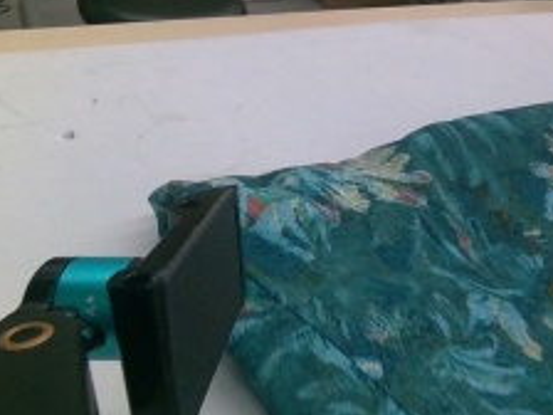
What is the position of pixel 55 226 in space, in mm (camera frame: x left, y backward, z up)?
(81, -215, -7)

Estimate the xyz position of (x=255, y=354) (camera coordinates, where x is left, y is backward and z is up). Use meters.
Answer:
(0.005, -0.157, -0.042)

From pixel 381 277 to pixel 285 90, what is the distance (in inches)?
6.41

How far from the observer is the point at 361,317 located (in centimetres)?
17.5

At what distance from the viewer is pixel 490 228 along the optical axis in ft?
0.744

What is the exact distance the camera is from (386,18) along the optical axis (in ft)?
1.460

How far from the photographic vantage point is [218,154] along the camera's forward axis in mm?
262

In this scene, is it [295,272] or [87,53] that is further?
[87,53]

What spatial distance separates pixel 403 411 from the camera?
0.146 m

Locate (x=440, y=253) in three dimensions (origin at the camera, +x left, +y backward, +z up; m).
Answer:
(-0.067, -0.210, -0.019)

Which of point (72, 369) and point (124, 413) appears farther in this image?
point (124, 413)

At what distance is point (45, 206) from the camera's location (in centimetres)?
22.4

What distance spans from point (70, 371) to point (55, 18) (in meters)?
2.007

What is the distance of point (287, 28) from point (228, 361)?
0.289m

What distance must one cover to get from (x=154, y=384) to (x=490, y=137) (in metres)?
0.238

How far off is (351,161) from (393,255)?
6.4cm

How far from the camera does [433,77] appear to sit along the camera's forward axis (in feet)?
1.179

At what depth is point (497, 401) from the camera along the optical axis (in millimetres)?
154

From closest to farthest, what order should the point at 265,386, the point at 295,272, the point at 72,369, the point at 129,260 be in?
the point at 72,369 → the point at 129,260 → the point at 265,386 → the point at 295,272

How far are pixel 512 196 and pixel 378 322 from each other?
0.374 ft

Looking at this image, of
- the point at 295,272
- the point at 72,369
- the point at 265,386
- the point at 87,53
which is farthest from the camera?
the point at 87,53

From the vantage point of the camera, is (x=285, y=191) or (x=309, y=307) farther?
(x=285, y=191)

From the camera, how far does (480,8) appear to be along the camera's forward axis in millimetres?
503
